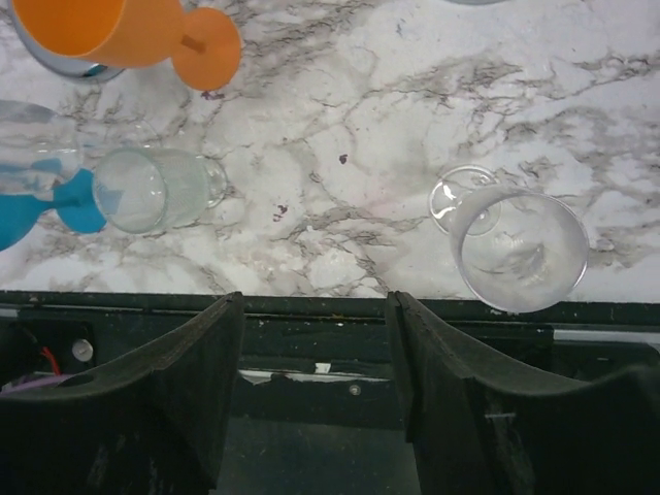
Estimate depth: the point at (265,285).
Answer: The camera is 0.434 m from the point at (265,285).
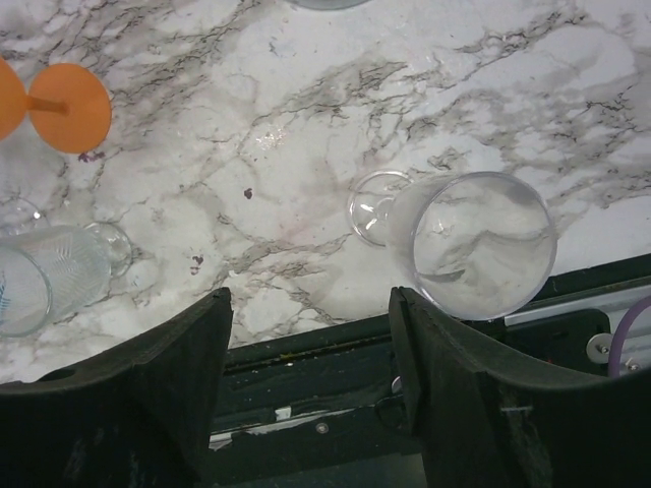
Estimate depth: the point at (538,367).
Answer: The camera is 0.075 m from the point at (538,367).
